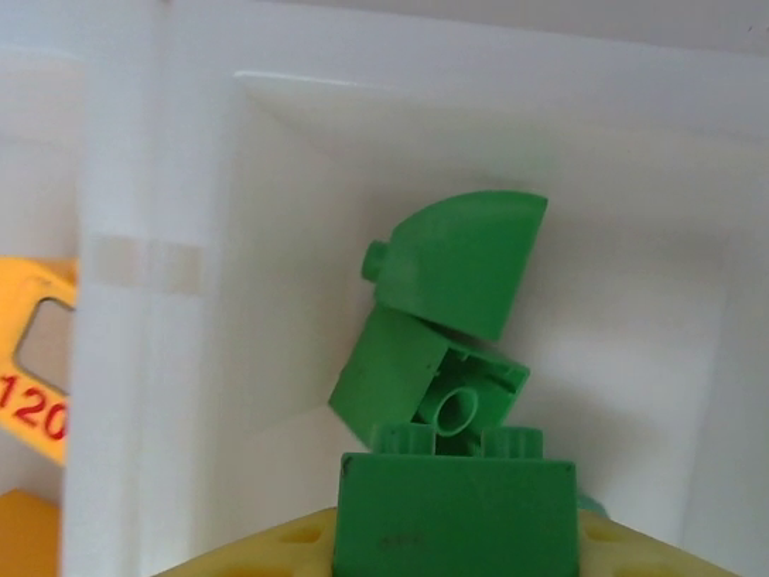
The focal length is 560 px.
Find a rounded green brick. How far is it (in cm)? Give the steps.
Location: (461, 260)
Opposite edges: (395, 227), (523, 272)
Apparent span = √((523 − 395)² + (272 − 227)²) = 136 px
Actual span ≈ 2.8 cm
Depth = focal length × actual span / apparent span = 560 × 2.8 / 136 = 11.5 cm
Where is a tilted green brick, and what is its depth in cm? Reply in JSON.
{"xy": [406, 368], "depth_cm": 12.3}
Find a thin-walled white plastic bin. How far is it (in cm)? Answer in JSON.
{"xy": [137, 170], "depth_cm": 7.2}
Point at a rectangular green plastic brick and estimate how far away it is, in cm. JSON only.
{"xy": [460, 538], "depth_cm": 6.9}
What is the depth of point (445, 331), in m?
0.13
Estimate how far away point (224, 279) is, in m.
0.08
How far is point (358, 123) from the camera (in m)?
0.09
